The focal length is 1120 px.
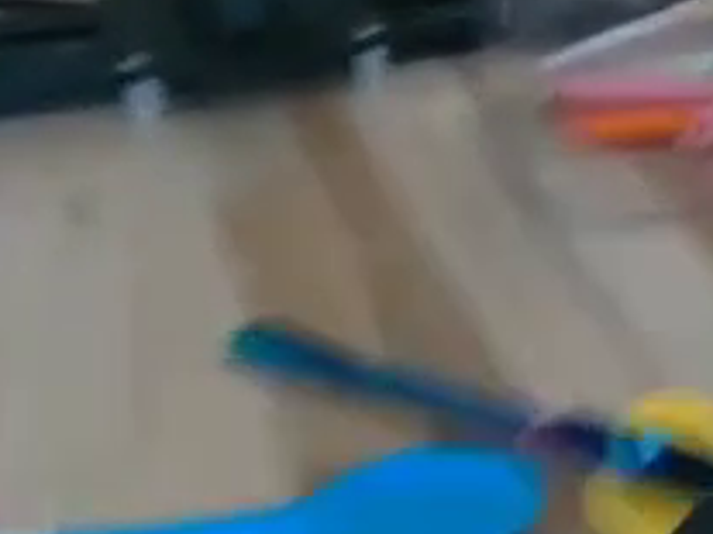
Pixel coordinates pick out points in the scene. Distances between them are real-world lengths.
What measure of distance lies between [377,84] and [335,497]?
0.298 m

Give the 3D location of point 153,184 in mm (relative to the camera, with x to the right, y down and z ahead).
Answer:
(-81, -34, 514)

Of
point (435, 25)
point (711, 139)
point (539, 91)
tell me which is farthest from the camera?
point (435, 25)

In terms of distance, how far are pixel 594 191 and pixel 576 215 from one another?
2.1 cm

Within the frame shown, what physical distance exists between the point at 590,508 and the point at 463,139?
239 mm

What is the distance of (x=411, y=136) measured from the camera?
0.533m

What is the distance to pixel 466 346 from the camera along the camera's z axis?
398 millimetres

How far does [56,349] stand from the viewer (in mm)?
421

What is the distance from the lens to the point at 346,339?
1.344ft

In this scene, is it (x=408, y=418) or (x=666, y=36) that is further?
(x=666, y=36)

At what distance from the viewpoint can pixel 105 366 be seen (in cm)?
41.0

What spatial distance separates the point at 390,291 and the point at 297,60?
0.184 meters

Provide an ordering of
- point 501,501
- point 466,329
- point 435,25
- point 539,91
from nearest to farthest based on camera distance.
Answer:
point 501,501, point 466,329, point 539,91, point 435,25

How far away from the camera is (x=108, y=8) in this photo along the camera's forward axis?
1.921 feet

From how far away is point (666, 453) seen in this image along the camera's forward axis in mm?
314

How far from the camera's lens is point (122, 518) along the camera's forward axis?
349 millimetres

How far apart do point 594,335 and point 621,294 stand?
27 mm

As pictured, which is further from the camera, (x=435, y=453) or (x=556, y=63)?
(x=556, y=63)

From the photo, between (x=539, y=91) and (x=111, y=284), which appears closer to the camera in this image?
(x=111, y=284)

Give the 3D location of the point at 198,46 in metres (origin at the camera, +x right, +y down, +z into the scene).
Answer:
(-0.069, -0.101, 0.565)

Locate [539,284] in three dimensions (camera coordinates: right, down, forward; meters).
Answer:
(0.069, 0.006, 0.426)

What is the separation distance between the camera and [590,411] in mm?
362

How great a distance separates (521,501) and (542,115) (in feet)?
0.852
